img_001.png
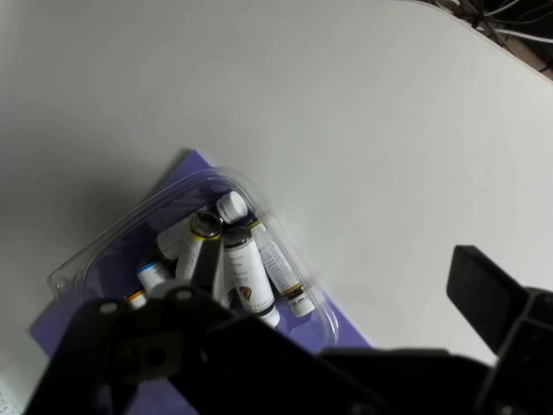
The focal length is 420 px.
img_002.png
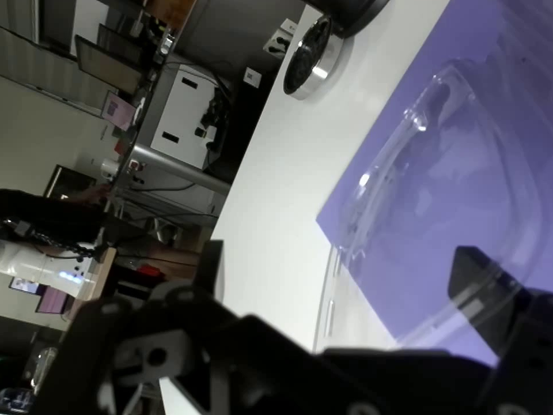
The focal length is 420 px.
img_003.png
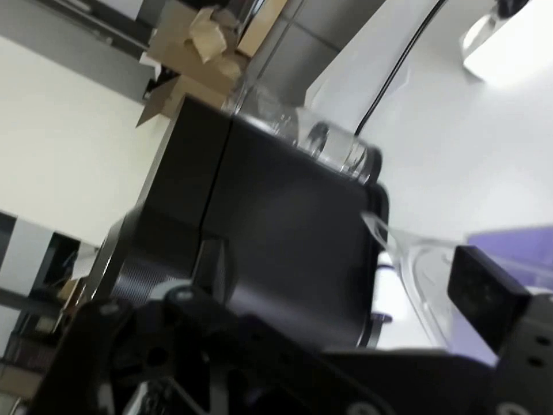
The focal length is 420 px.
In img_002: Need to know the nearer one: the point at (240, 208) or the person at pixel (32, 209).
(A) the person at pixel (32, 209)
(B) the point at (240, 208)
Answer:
(B)
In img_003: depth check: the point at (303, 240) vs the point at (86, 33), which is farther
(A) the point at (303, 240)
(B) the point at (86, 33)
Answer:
(B)
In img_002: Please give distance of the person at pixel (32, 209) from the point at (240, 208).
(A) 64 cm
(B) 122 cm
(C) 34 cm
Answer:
(B)
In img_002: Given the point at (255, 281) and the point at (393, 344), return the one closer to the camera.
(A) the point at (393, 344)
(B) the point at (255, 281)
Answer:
(A)
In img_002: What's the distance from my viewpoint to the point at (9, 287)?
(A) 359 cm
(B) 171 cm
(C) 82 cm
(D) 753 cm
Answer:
(A)
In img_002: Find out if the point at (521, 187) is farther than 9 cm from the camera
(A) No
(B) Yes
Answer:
(B)
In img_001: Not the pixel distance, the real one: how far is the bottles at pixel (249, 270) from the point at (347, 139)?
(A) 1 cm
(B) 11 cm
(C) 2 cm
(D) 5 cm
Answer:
(B)
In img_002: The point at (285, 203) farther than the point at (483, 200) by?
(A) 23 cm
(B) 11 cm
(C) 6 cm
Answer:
(A)
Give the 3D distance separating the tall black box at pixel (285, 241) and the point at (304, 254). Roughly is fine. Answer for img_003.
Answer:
3 cm.
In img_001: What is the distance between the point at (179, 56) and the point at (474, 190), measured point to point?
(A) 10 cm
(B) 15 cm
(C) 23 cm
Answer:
(C)
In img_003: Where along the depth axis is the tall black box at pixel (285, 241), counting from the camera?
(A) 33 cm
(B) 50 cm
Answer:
(B)
